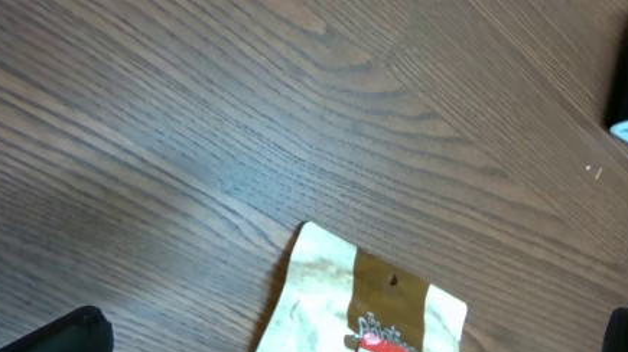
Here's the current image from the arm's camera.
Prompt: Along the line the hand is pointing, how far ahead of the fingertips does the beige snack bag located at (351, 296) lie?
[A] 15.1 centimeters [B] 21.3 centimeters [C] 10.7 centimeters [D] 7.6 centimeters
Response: [A] 15.1 centimeters

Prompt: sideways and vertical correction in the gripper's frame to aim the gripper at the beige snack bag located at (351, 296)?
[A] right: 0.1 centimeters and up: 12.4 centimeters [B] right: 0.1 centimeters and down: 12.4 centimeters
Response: [B] right: 0.1 centimeters and down: 12.4 centimeters

